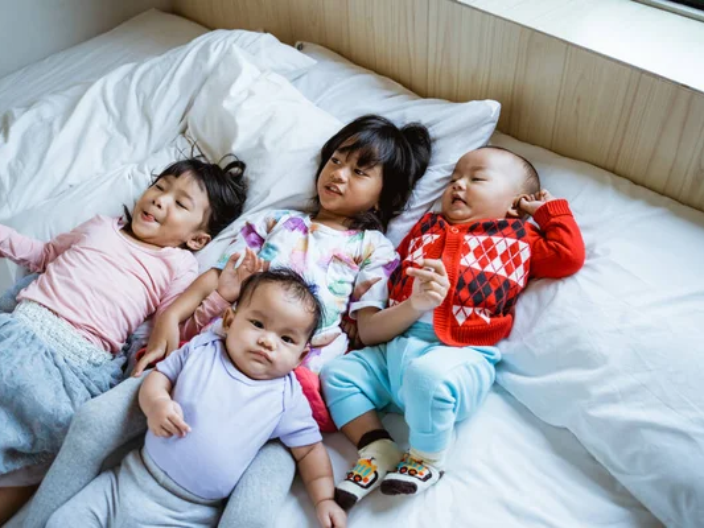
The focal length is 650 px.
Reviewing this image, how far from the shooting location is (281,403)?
1142 mm

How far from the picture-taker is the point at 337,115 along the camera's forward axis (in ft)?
5.68

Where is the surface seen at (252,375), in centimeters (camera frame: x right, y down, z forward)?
(-18, 20, 115)

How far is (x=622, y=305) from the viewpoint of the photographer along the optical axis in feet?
3.81

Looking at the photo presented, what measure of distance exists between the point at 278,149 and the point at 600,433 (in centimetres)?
97

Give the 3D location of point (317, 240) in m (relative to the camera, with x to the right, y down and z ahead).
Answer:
(-0.08, -0.05, 1.43)

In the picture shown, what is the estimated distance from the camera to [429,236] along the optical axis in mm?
1375

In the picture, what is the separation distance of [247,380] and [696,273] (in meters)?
0.83

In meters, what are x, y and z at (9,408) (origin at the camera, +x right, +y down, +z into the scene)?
(-0.61, 0.26, 1.14)

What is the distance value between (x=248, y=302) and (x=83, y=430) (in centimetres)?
35

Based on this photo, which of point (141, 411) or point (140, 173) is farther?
point (140, 173)

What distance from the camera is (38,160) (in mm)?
1662

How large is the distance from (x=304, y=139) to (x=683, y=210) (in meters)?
0.86

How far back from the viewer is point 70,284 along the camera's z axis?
132 cm

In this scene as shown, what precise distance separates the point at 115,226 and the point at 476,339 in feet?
2.73

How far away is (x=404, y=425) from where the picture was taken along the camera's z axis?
48.5 inches

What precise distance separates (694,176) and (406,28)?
0.81 m

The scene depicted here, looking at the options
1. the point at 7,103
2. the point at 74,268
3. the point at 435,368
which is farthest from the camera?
the point at 7,103

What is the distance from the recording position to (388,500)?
1.09 m

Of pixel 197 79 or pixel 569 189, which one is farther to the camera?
pixel 197 79

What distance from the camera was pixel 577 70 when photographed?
1.41 meters

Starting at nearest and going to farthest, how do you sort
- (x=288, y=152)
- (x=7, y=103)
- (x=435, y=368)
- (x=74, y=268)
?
(x=435, y=368), (x=74, y=268), (x=288, y=152), (x=7, y=103)

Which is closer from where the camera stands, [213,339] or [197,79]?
[213,339]
